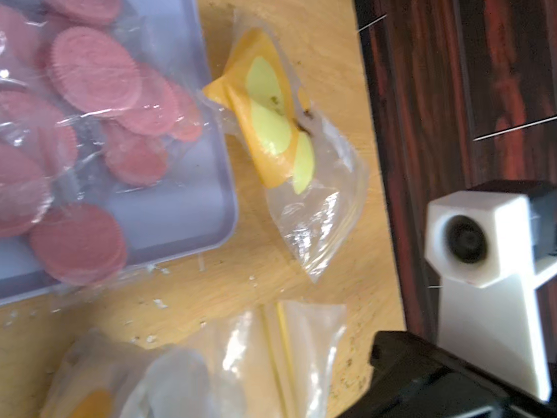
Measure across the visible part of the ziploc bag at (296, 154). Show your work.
Physical size ≈ 20.1 cm
Edges: (232, 44), (345, 237)
Apparent size = √((345 − 232)² + (237 − 44)²) = 224 px
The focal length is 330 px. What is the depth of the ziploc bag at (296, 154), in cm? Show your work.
Depth = focal length × physical size / apparent size = 330 × 20.1 / 224 = 29.6 cm
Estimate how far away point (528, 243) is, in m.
0.12
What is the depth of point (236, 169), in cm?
30.8
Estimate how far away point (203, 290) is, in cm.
27.2
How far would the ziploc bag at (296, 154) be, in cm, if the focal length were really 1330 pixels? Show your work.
Depth = focal length × physical size / apparent size = 1330 × 20.1 / 224 = 119.3 cm
